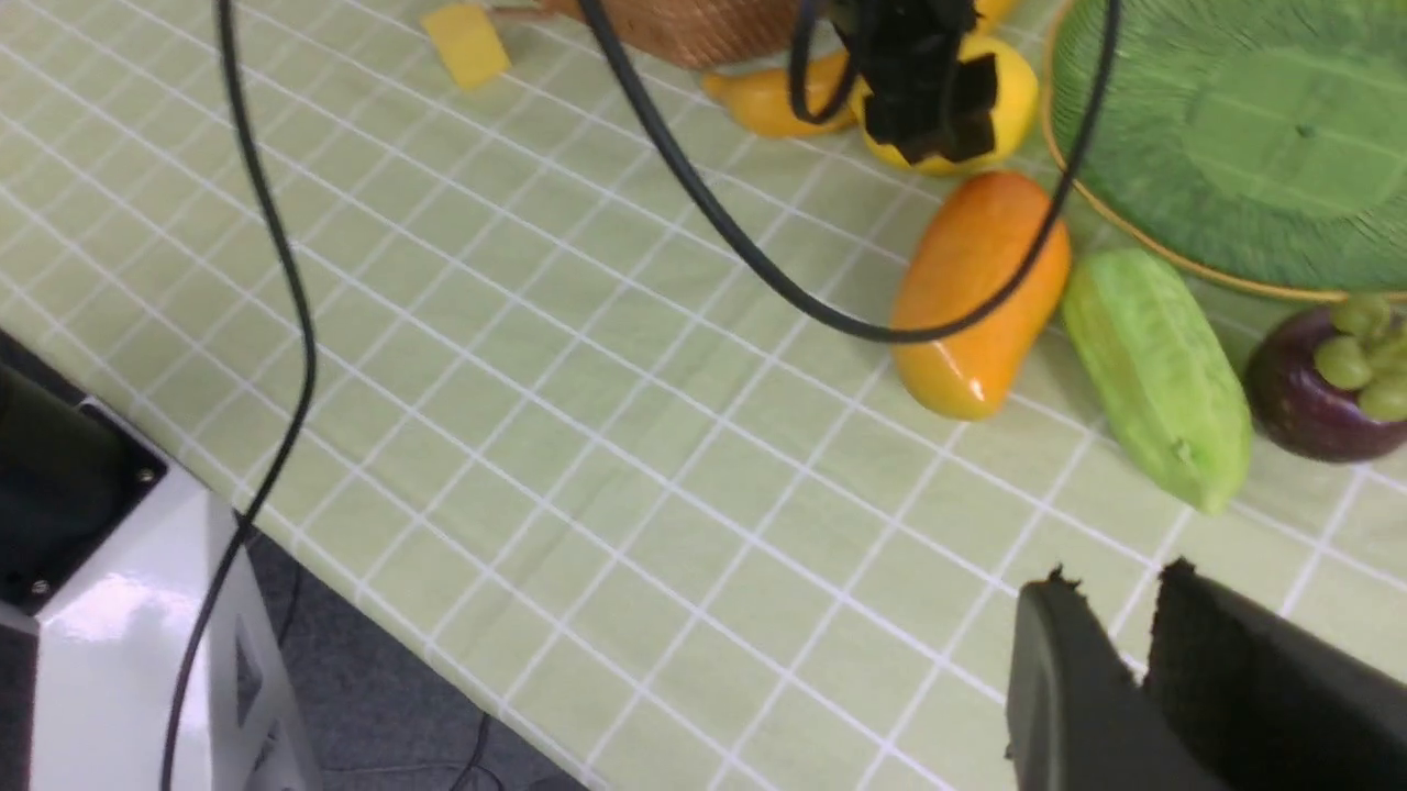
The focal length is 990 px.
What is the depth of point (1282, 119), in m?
0.48
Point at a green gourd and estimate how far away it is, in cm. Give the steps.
Location: (1145, 342)
Endpoints: (1100, 254), (1226, 506)
Size in pixels = sqrt((1226 - 1100)^2 + (506 - 254)^2) = 282 px
Physical size ≈ 11.6 cm
Distance from the camera = focal length * physical size / size in pixels = 990 * 11.6 / 282 = 40.7 cm
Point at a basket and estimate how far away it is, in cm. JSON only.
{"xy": [706, 34], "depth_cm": 55.7}
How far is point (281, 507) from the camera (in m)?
0.50
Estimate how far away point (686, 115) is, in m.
0.57
